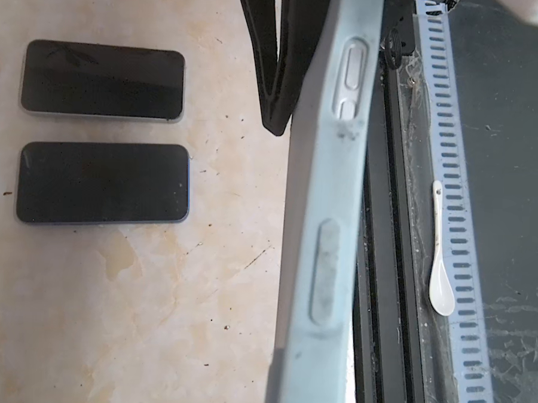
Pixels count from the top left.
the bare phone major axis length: 14.7 cm
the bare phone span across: 6.8 cm
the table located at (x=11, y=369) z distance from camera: 32.9 cm
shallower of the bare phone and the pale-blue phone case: the pale-blue phone case
